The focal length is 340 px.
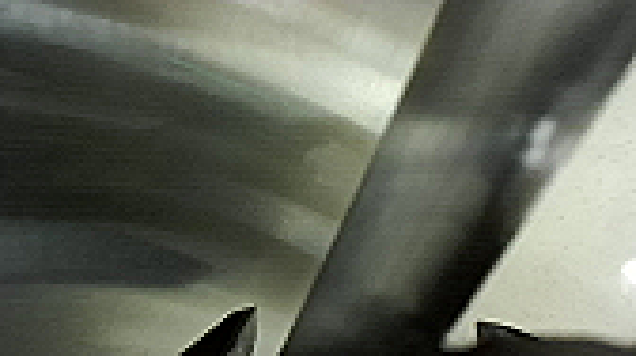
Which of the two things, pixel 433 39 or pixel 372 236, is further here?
pixel 372 236

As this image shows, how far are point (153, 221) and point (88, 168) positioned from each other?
0.111ft

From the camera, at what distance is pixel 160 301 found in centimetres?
17.5

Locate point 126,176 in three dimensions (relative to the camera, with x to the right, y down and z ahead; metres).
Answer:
(-0.078, 0.000, 0.139)

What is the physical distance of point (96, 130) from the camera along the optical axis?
0.421 ft

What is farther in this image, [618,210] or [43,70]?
[618,210]

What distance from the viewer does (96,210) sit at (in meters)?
0.144

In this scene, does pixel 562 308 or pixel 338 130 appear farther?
pixel 562 308

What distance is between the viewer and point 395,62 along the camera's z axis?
0.149 metres

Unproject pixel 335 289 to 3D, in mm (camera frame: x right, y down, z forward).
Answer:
(11, 67, 203)

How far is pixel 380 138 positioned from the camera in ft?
0.529

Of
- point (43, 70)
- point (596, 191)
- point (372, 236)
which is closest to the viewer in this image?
point (43, 70)

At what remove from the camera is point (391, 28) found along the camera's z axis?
5.58 inches

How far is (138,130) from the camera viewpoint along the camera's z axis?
13.2 cm

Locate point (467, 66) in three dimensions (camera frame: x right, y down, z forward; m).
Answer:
(0.080, -0.059, 0.181)

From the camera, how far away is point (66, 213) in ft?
0.464

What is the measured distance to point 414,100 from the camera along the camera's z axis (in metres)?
0.165

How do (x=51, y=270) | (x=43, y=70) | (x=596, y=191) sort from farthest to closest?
1. (x=596, y=191)
2. (x=51, y=270)
3. (x=43, y=70)

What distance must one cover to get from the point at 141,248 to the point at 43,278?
0.044m

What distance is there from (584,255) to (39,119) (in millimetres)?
865

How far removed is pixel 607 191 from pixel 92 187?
0.807 m

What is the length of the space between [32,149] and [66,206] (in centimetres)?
2.6

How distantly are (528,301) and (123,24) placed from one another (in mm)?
838
